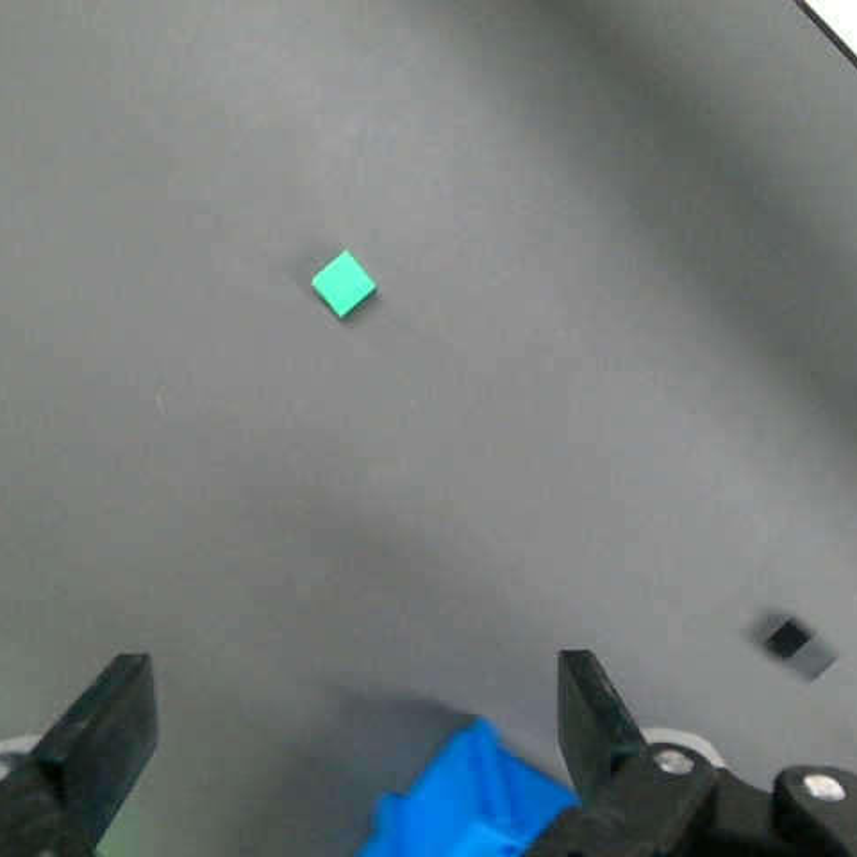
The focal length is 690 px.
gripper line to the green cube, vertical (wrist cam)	14.8 centimeters up
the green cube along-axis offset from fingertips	38.9 centimeters
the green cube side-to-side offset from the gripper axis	3.6 centimeters left
